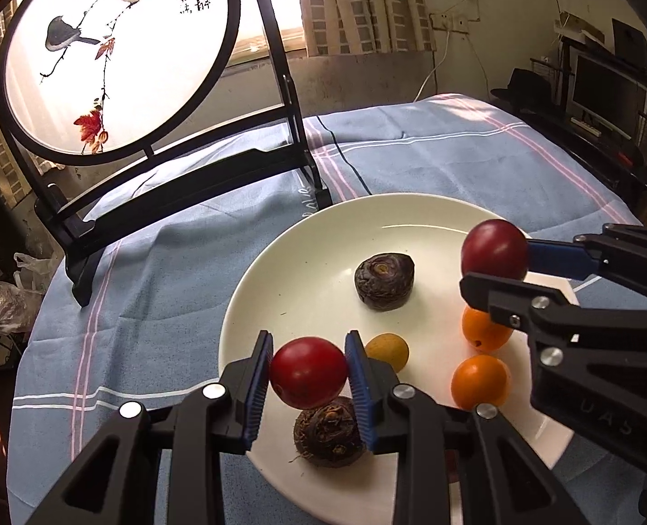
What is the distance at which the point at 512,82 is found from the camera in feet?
2.483

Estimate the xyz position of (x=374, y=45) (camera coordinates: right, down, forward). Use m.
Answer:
(0.162, -0.650, 0.638)

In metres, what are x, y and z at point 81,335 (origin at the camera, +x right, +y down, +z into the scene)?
(-0.277, 0.083, 0.222)

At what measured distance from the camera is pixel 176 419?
0.212 ft

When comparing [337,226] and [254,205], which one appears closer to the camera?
[337,226]

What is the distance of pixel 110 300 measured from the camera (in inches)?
9.85

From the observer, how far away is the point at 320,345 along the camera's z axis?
10.3 centimetres

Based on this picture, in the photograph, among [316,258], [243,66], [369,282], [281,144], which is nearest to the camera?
[369,282]

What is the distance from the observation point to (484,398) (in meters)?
0.119

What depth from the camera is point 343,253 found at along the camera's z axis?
0.768 ft

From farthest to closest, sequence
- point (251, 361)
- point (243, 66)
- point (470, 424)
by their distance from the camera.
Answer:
point (243, 66) → point (251, 361) → point (470, 424)

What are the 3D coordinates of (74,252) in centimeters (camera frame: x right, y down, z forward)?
(-33.8, -1.7, 26.8)

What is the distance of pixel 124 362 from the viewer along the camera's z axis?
19.2 centimetres

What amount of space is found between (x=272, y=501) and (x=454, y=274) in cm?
21.0

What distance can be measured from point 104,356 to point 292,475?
21.9 centimetres

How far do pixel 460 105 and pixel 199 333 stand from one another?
24.69 inches

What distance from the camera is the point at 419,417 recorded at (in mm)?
65

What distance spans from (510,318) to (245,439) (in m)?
0.099

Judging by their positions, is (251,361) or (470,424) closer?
(470,424)

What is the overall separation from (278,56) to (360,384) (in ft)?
0.974

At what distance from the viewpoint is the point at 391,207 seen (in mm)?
243

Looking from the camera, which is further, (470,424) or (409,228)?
(409,228)

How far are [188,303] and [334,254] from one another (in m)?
0.143
